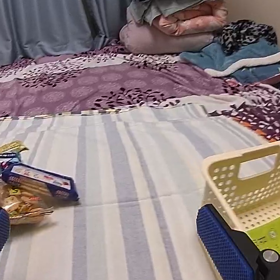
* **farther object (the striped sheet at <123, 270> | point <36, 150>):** point <36, 150>
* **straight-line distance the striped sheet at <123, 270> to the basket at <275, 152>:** 23.7 cm
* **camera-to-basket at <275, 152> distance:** 27.1 cm
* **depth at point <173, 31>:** 123.0 cm
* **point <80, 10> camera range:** 126.3 cm
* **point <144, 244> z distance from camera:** 26.8 cm
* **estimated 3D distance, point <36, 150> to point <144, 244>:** 31.3 cm
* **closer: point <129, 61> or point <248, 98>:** point <248, 98>
